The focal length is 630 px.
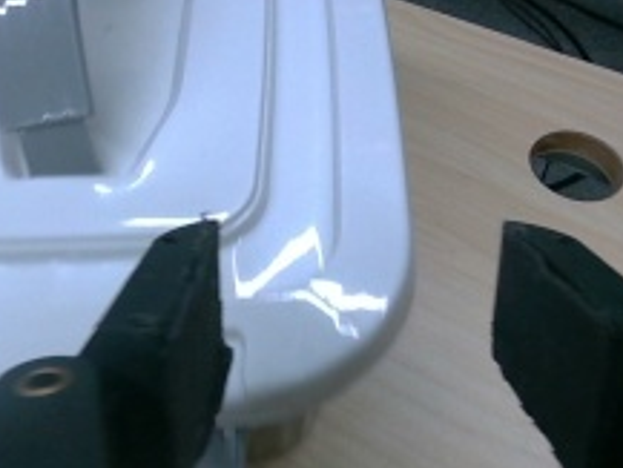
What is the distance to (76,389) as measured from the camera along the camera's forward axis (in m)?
0.063

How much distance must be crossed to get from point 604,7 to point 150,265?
1.599m

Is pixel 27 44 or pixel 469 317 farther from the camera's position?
pixel 469 317

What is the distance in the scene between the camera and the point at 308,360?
5.53 inches

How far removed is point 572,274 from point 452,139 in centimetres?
27.1

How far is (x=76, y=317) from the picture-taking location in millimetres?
153

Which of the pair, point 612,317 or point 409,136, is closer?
point 612,317

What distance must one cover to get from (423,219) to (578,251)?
0.226 m

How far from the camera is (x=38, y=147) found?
18.1 cm

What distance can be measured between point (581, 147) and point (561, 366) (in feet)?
0.986

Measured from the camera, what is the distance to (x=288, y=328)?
145 mm

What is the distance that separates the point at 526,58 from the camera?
0.380m

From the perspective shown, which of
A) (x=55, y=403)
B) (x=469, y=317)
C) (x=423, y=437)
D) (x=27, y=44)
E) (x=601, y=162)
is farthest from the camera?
(x=601, y=162)

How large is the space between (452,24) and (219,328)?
0.358m

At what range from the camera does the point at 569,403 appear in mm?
77

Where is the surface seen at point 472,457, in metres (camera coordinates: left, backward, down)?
(-0.063, -0.246, 0.088)

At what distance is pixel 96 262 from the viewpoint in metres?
0.168

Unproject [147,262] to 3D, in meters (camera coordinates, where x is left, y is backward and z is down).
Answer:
(0.022, -0.085, 0.004)

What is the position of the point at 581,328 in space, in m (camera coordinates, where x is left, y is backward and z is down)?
(-0.032, -0.074, 0.011)

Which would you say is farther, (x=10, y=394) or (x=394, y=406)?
(x=394, y=406)

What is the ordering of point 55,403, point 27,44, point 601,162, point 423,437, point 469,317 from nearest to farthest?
1. point 55,403
2. point 27,44
3. point 423,437
4. point 469,317
5. point 601,162

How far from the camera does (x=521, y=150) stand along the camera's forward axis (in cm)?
33.7

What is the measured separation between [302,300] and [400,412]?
0.127 metres
